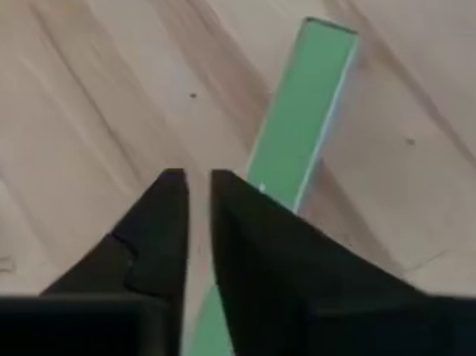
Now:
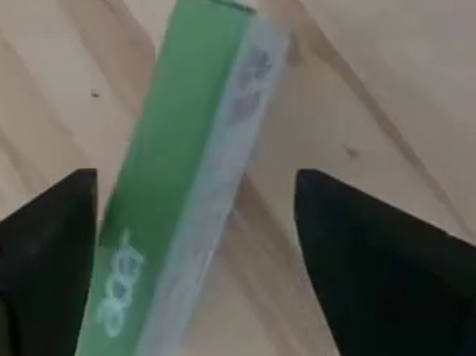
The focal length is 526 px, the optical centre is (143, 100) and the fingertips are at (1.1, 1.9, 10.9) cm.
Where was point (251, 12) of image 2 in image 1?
[355, 33]
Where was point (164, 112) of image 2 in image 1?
[286, 117]
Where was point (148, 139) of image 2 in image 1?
[270, 140]
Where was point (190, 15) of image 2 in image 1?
[312, 38]
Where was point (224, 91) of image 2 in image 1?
[333, 98]
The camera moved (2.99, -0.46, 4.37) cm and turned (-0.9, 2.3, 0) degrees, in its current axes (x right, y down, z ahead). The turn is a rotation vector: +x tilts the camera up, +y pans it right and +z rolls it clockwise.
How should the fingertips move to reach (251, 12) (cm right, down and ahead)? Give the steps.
Same point in image 1: (355, 33)
Lens distortion: small
Without the rotation = (355, 33) rotated by (0.9, -2.3, 0) degrees = (331, 26)
Shift in x = 331 - 251 = 80 px
Pixels from centre = 331 - 143 = 188 px
Depth = (focal length · move right - pixels from centre · move ahead) / shift = (526 · 2.99 - 188 · 4.37) / 80 = (1572.74 - 821.56) / 80 = 751.18 / 80 = 9.4 cm
Right of the camera = (x - centre x) · depth / focal length = (251 - 143) · 9.4 / 526 = 1.9 cm
Down from the camera = (y - centre y) · depth / focal length = (12 - 100) · 9.4 / 526 = -1.6 cm
From the fingertips = (right, down, depth) - fingertips = (1.9, -1.6, 9.4) - (1.1, 1.9, 10.9) = (0.8, -3.5, -1.5) cm
Would closing now pinch that exact spot? no
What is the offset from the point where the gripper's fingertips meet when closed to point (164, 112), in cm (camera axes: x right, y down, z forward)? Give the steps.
Same point in image 1: (286, 117)
Lens distortion: small
Without the rotation = (286, 117) rotated by (0.9, -2.3, 0) degrees = (264, 109)
Shift in x = 264 - 164 = 100 px
Pixels from centre = 264 - 143 = 121 px
Depth = (focal length · move right - pixels from centre · move ahead) / shift = (526 · 2.99 - 121 · 4.37) / 100 = (1572.74 - 528.77) / 100 = 1043.97 / 100 = 10.4 cm
Right of the camera = (x - centre x) · depth / focal length = (164 - 143) · 10.4 / 526 = 0.4 cm
Down from the camera = (y - centre y) · depth / focal length = (112 - 100) · 10.4 / 526 = 0.2 cm
From the fingertips = (right, down, depth) - fingertips = (0.4, 0.2, 10.4) - (1.1, 1.9, 10.9) = (-0.7, -1.7, -0.5) cm
Would closing now pinch that exact spot? maybe
